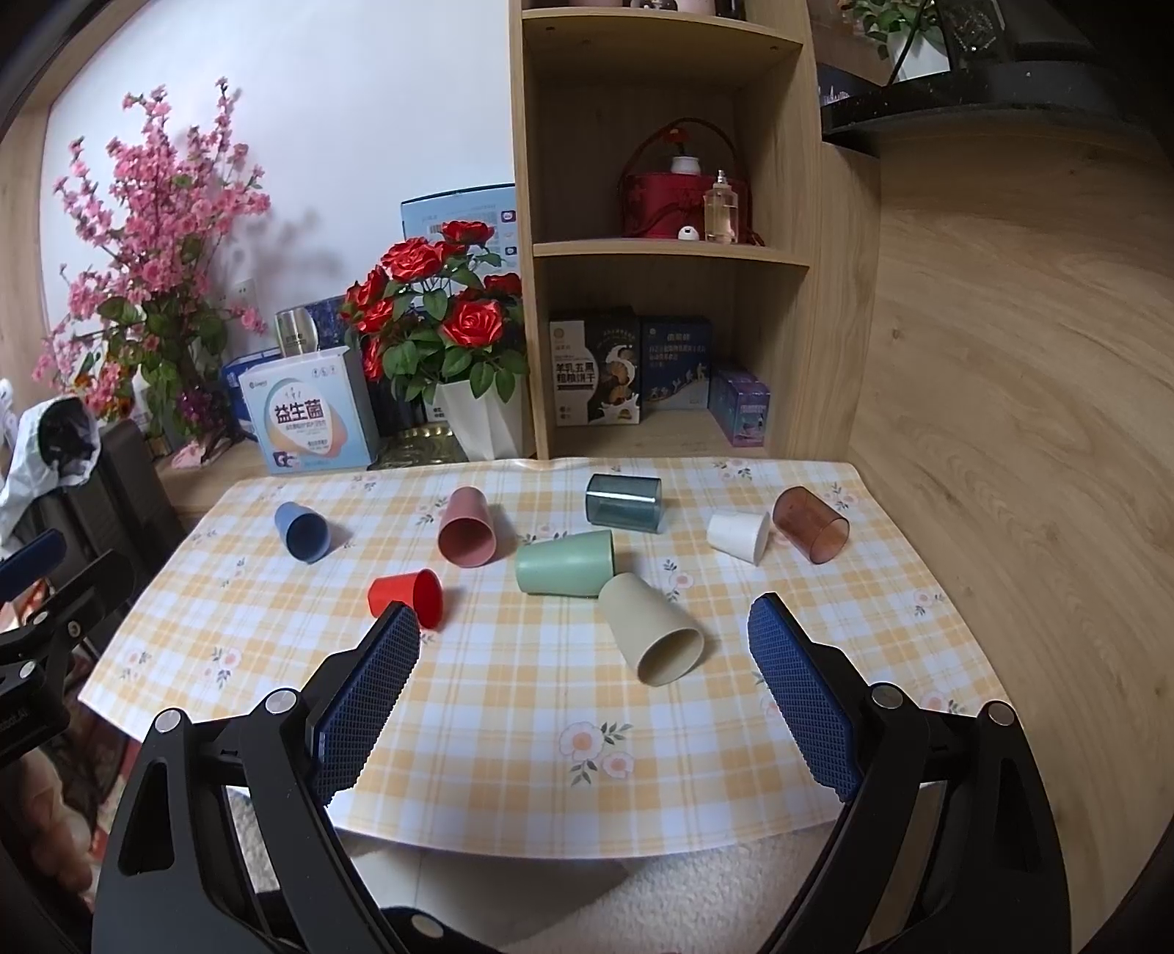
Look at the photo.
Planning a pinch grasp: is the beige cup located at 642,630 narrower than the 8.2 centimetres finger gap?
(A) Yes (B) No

(A) Yes

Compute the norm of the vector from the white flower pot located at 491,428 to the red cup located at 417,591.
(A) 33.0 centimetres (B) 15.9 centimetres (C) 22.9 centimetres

(A) 33.0 centimetres

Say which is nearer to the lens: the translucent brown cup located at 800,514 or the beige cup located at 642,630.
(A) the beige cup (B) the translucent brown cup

(A) the beige cup

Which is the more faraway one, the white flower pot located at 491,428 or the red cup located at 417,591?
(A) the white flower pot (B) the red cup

(A) the white flower pot

